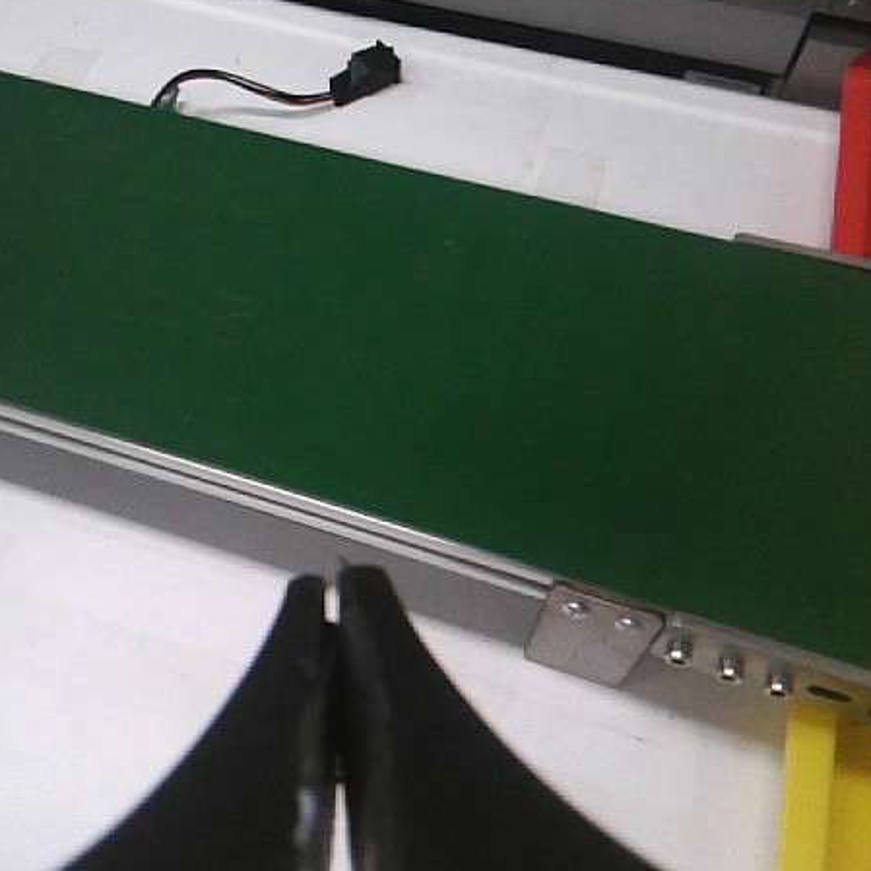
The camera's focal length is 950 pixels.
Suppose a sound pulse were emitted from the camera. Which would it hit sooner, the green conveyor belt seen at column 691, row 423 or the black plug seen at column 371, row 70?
the green conveyor belt

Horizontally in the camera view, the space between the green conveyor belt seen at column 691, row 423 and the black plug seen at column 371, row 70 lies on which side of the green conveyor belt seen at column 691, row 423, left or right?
left

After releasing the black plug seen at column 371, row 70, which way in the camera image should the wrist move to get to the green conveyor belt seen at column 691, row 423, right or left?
right

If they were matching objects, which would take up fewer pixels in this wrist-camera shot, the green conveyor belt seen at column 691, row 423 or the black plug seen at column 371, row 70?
the black plug

